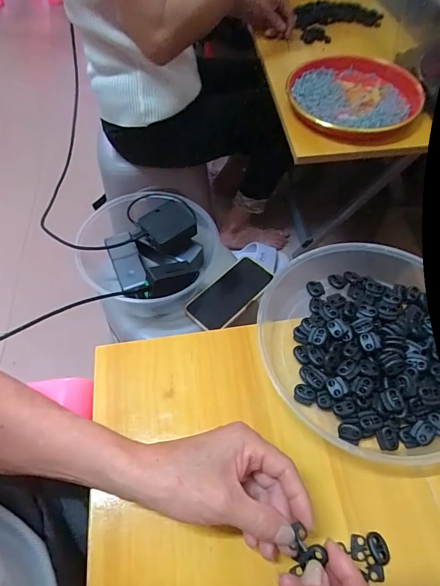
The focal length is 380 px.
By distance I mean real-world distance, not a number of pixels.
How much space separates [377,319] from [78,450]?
31.0 centimetres

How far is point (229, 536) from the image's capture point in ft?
1.02

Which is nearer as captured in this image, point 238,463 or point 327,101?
point 238,463

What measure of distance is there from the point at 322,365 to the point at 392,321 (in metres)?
0.09

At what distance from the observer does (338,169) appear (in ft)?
3.13

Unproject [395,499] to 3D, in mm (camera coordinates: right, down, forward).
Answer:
(152, 179, 326)

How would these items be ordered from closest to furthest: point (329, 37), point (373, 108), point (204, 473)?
point (204, 473), point (373, 108), point (329, 37)

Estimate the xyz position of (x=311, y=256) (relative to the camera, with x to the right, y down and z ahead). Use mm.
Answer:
(103, -41, 421)

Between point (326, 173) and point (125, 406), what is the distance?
812mm

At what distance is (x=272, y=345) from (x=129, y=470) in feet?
0.64

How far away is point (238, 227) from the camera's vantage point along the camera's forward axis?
1.10 m

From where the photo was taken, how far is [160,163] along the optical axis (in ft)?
2.95

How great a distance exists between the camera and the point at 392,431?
345mm

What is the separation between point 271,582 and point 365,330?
0.24 meters

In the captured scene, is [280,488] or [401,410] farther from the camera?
[401,410]

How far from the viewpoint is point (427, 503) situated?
0.32 m

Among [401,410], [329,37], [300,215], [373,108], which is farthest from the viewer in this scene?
[300,215]

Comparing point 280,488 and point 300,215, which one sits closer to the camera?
point 280,488

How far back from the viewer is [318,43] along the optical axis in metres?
0.79

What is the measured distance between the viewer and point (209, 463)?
0.900 feet

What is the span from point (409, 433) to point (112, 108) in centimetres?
80.2

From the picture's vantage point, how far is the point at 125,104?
0.76 metres

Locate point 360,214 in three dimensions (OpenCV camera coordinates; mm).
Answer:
(363, -204, 970)
